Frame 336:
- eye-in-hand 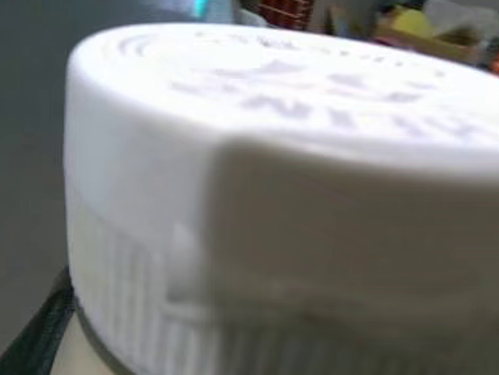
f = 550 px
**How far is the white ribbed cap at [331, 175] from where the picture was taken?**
The z-distance from the camera to the white ribbed cap at [331, 175] is 0.056 m.

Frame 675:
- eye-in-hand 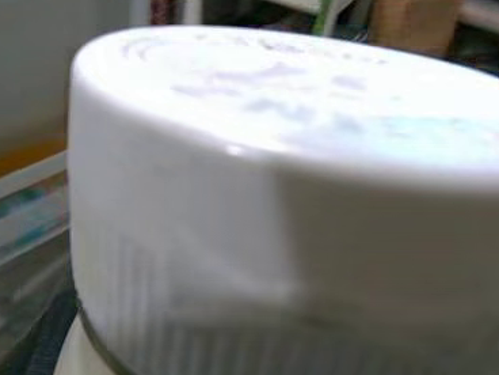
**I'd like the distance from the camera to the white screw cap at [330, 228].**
The white screw cap at [330, 228] has a depth from the camera of 0.057 m.

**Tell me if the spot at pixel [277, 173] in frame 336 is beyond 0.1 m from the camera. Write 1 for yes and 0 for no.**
0

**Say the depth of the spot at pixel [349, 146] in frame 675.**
From where the picture was taken, the spot at pixel [349, 146] in frame 675 is about 0.058 m away.

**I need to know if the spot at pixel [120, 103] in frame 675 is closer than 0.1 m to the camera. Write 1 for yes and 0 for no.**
1

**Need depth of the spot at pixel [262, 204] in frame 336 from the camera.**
The spot at pixel [262, 204] in frame 336 appears at a camera distance of 0.056 m.

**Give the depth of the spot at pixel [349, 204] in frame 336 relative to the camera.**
The spot at pixel [349, 204] in frame 336 appears at a camera distance of 0.057 m.

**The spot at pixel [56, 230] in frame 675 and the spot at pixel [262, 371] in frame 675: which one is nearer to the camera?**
For the spot at pixel [56, 230] in frame 675 versus the spot at pixel [262, 371] in frame 675, closer to the camera is the spot at pixel [262, 371] in frame 675.

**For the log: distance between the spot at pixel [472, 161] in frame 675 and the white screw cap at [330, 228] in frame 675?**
A straight line from the spot at pixel [472, 161] in frame 675 to the white screw cap at [330, 228] in frame 675 would be 0.017 m long.

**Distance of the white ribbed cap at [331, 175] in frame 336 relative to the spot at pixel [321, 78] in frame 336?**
The vector from the spot at pixel [321, 78] in frame 336 to the white ribbed cap at [331, 175] in frame 336 has a length of 0.022 m.

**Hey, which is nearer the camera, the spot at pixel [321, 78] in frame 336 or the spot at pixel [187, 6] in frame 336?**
Comparing how far the spot at pixel [321, 78] in frame 336 and the spot at pixel [187, 6] in frame 336 are from the camera, the nearer is the spot at pixel [321, 78] in frame 336.

